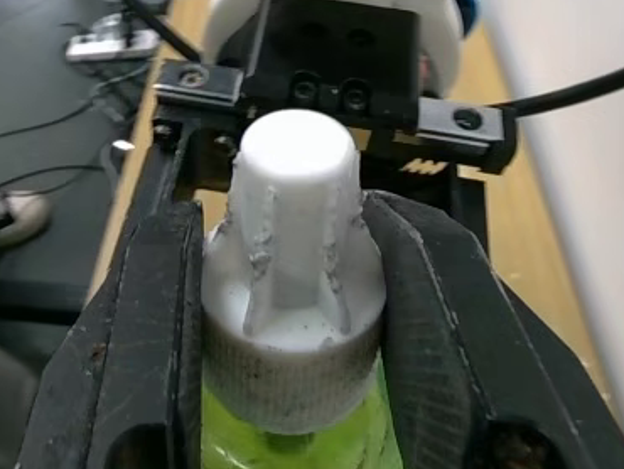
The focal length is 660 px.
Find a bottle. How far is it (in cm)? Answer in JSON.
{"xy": [301, 458], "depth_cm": 9.9}
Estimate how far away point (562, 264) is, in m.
0.451
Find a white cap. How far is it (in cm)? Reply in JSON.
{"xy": [292, 285], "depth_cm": 8.2}
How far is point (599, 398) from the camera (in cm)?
6.1
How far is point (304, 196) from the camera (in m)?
0.077
